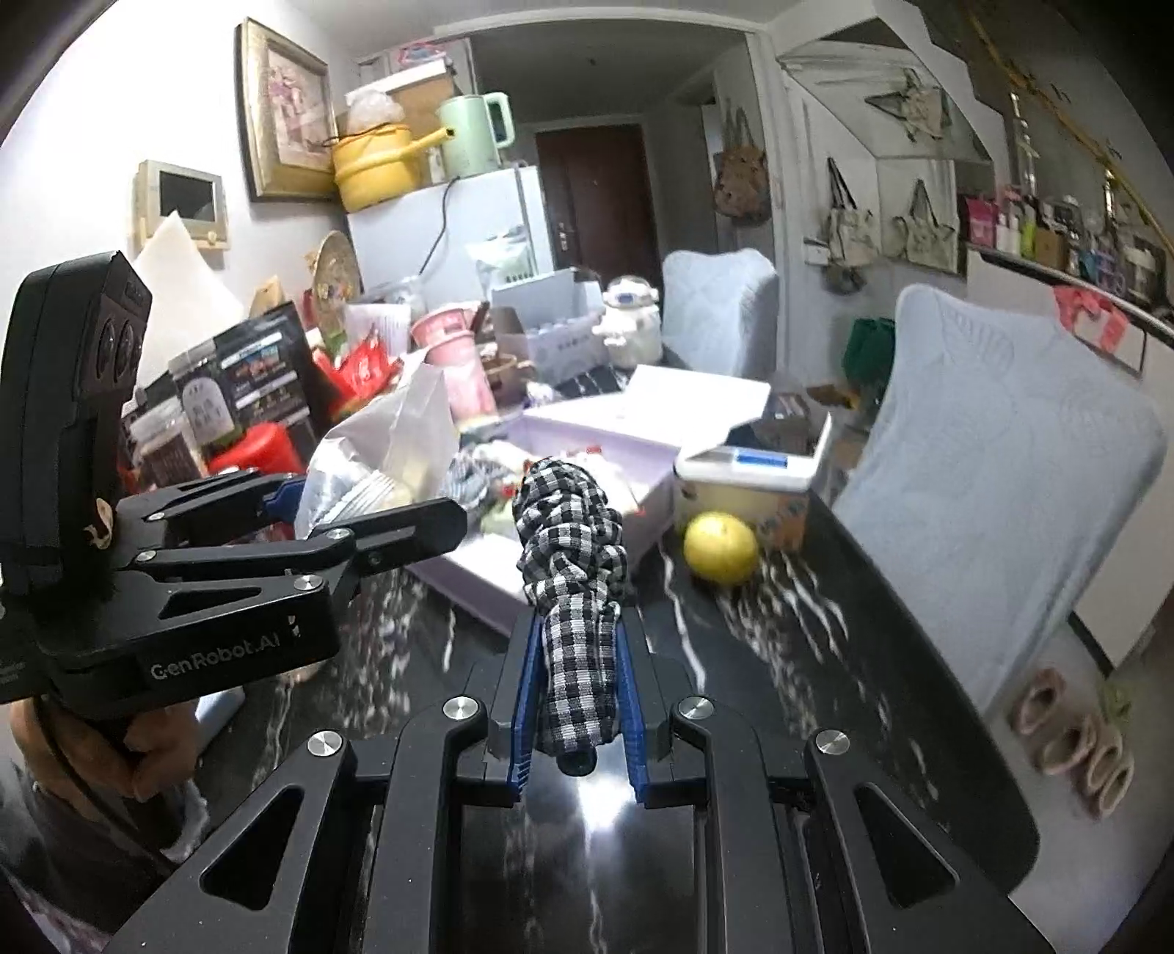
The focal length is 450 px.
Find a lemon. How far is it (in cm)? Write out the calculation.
Position in the image: (719, 544)
Opposite edges: (720, 512), (720, 584)
Size in the image = 584 - 512 = 72 px
Physical size ≈ 5.3 cm
Distance = focal length × physical size / size in the image = 450 × 5.3 / 72 = 33.1 cm
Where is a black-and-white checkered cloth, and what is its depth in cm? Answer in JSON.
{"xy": [572, 564], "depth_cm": 11.8}
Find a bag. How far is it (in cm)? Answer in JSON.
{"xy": [743, 183], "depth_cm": 171.9}
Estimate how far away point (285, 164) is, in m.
0.598
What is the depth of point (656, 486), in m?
0.370
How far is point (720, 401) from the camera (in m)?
0.593
